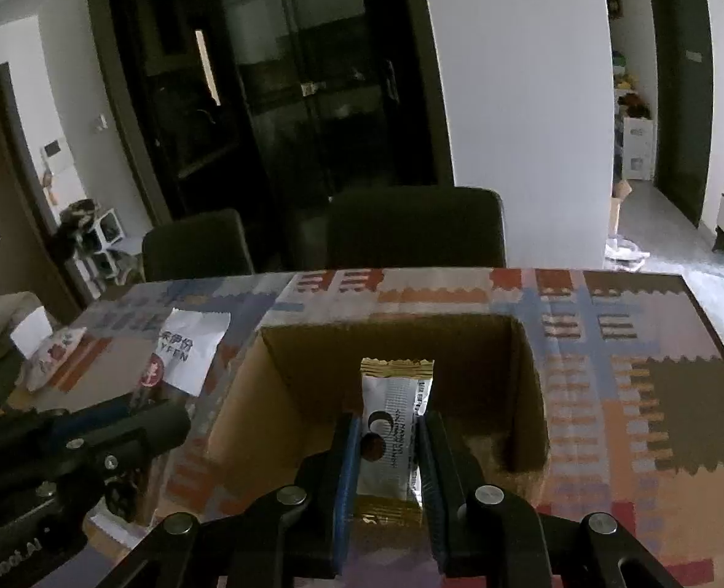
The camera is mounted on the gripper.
Question: What distance is point (x=286, y=397) from the camera at?
Answer: approximately 37.7 cm

Question: When you look at this picture and think about how far things are from the camera, which would you say is nearer, point (x=527, y=234) or the colourful patchwork cloth at (x=659, y=420)?
Answer: the colourful patchwork cloth at (x=659, y=420)

Question: Point (x=286, y=397) and the colourful patchwork cloth at (x=659, y=420): distance?
Answer: approximately 41.7 cm

Question: In this image, which is closer: point (x=368, y=101) or point (x=652, y=253)?
Answer: point (x=368, y=101)

Question: Which is more close to camera, point (x=620, y=182) or point (x=314, y=555)?
Answer: point (x=314, y=555)

